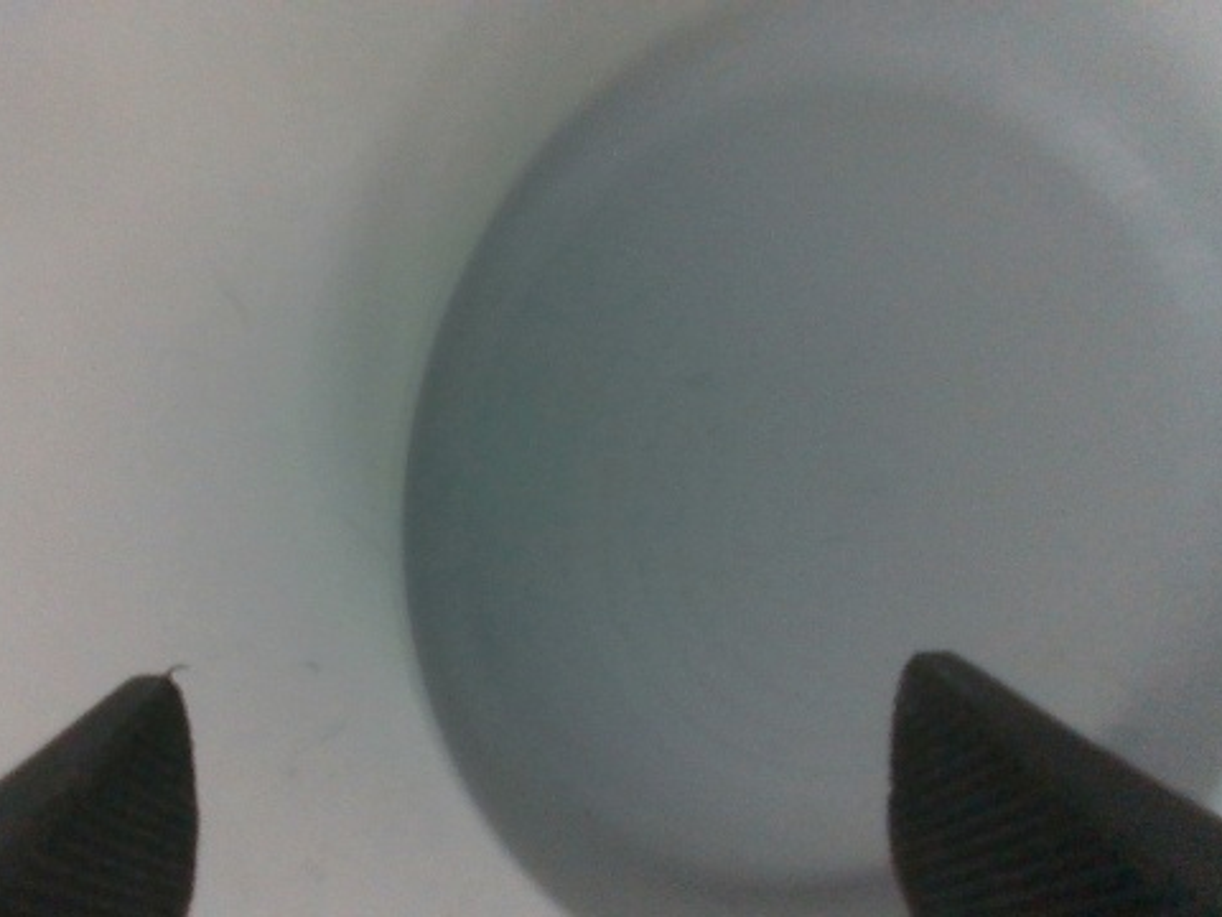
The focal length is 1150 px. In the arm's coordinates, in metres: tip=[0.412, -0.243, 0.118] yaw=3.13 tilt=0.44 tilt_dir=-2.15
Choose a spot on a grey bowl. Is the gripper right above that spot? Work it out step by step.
Grey bowl: pixel (833, 459)
Where the gripper would land: (408, 620)
Gap right in the picture ≈ 0.084 m
Gap up in the picture ≈ 0.025 m
Picture right, in the arm's axes = (cos(yaw), sin(yaw)) = (cos(3.13), sin(3.13)) = (-1.000, 0.012)
Picture up, in the arm's axes = (-sin(yaw), cos(yaw)) = (-0.012, -1.000)
Move = gap right × picture right + gap up × picture up = 0.084 × (-1.000, 0.012) + 0.025 × (-0.012, -1.000) = (-0.084, -0.024) m
New position = tip + move = (0.412, -0.243) + (-0.084, -0.024) = (0.328, -0.267) m
Length of the move = √((-0.084)² + (-0.024)²) = 0.087 m
Lined up (within 0.02 m)? 0.087 ≥ 0.02, so no
